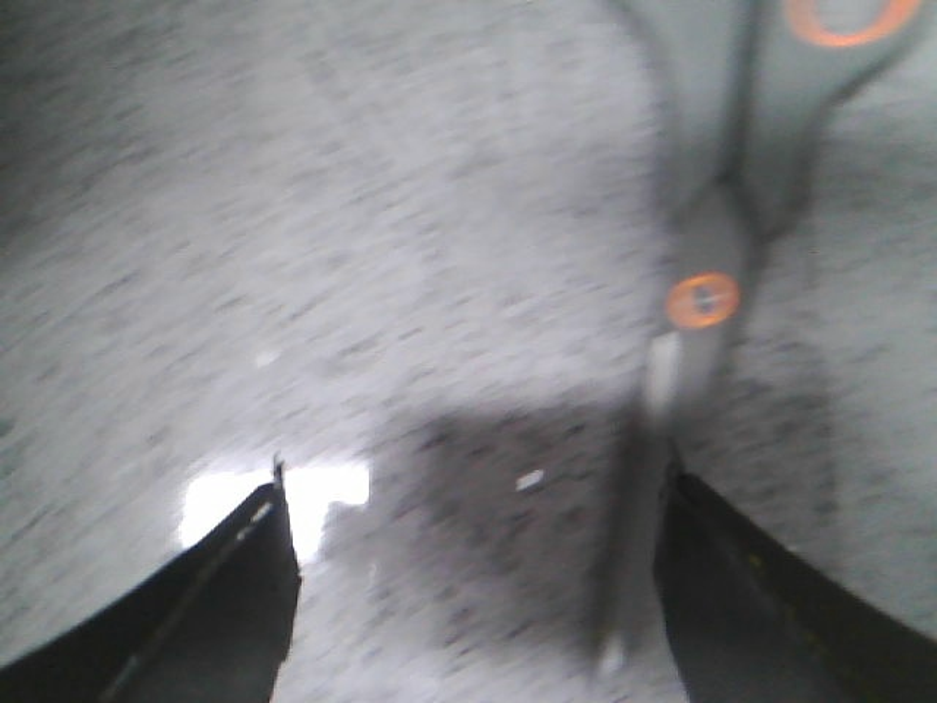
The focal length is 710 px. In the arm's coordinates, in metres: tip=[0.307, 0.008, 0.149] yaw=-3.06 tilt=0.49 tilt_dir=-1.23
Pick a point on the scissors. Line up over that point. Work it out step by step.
Scissors: pixel (756, 69)
Spot straight below the gripper: (503, 498)
Offset right in the picture ≈ 0.057 m
Offset up in the picture ≈ 0.090 m
Picture right, in the arm's axes = (cos(yaw), sin(yaw)) = (cos(-3.06), sin(-3.06)) = (-0.997, -0.082)
Picture up, in the arm's axes = (-sin(yaw), cos(yaw)) = (0.082, -0.997)
Move = offset right × picture right + offset up × picture up = 0.057 × (-0.997, -0.082) + 0.090 × (0.082, -0.997) = (-0.049, -0.094) m
Target = tip + move = (0.307, 0.008) + (-0.049, -0.094) = (0.258, -0.086) m
Distance to move = √((-0.049)² + (-0.094)²) = 0.106 m
Lined up already (within 0.02 m)? 0.106 ≥ 0.02, so no
